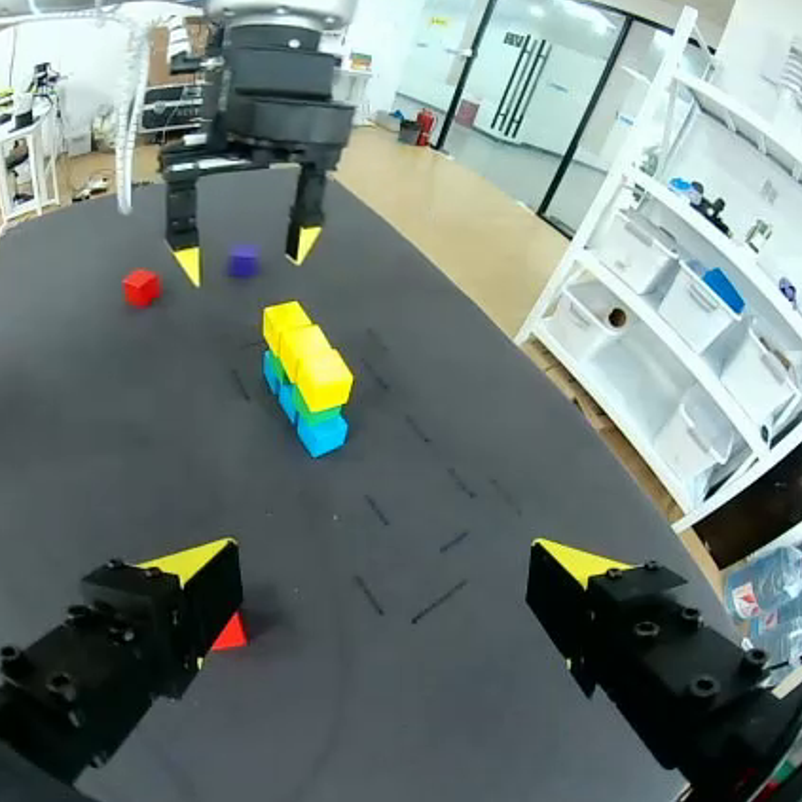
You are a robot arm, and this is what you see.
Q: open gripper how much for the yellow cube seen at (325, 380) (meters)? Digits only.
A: 0.039
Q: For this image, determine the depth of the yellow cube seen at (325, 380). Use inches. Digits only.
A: 10.9
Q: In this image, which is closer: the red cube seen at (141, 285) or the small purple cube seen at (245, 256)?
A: red cube
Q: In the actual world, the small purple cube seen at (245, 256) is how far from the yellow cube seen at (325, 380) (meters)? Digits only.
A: 0.267
